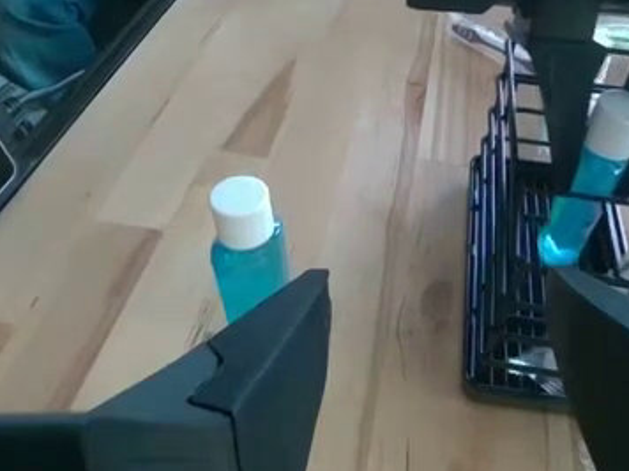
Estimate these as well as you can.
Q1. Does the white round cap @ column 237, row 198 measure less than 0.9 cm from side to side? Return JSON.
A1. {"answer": false}

